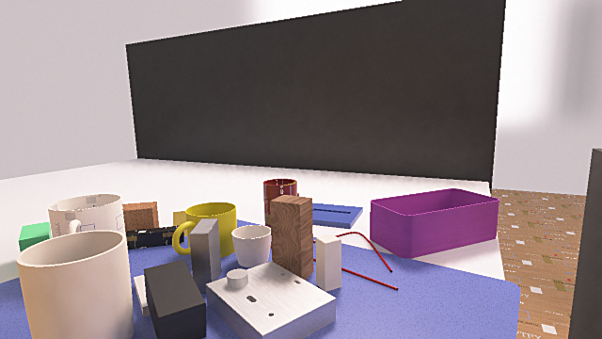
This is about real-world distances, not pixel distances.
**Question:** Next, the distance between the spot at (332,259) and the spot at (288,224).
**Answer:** 72 millimeters.

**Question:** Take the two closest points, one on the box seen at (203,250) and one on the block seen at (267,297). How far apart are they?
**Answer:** 20 millimeters.

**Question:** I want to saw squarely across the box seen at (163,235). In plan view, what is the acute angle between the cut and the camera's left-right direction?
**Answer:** 75°.

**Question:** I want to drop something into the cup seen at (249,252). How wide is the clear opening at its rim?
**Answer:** 58 millimeters.

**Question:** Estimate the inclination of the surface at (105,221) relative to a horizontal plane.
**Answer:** 90°.

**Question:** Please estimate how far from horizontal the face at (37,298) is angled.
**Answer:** 89°.

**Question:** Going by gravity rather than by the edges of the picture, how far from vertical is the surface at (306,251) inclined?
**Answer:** 0°.

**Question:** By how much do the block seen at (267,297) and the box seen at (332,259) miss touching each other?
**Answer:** 30 millimeters.

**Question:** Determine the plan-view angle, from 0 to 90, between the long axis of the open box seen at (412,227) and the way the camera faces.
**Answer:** 67°.

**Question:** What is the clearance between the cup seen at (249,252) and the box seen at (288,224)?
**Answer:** 25 millimeters.

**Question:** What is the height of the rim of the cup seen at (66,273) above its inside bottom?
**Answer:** 101 millimeters.

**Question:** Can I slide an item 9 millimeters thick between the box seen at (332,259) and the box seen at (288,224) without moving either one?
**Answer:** Yes.

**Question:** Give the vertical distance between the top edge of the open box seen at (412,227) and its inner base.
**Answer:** 68 millimeters.

